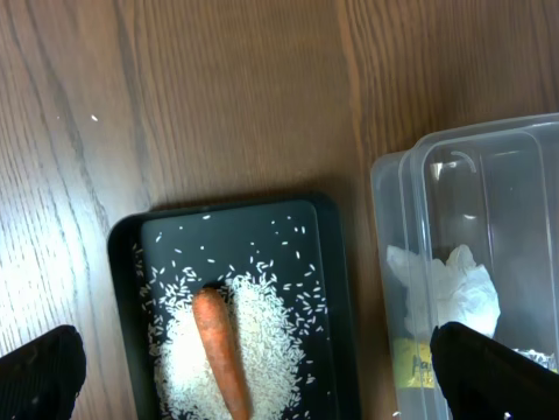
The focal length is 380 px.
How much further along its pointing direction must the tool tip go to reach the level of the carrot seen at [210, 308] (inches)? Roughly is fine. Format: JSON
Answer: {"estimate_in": 7}
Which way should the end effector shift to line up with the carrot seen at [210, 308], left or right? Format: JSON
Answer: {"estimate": "left"}
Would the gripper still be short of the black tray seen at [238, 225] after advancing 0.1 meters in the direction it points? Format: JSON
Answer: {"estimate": true}
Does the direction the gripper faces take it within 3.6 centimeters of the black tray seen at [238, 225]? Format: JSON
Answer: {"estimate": false}
